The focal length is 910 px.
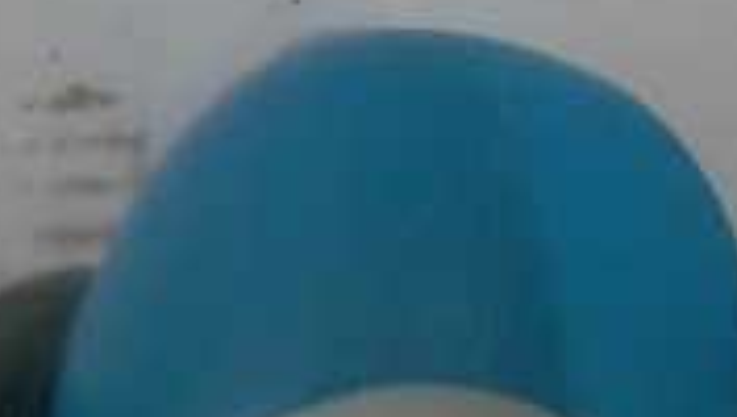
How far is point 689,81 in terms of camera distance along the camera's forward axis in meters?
0.23

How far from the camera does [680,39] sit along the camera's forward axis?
0.23m

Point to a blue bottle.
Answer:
(410, 335)

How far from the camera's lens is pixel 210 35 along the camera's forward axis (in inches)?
8.55

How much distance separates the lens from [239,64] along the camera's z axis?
219 mm

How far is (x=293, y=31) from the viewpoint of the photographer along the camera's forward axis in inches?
8.59
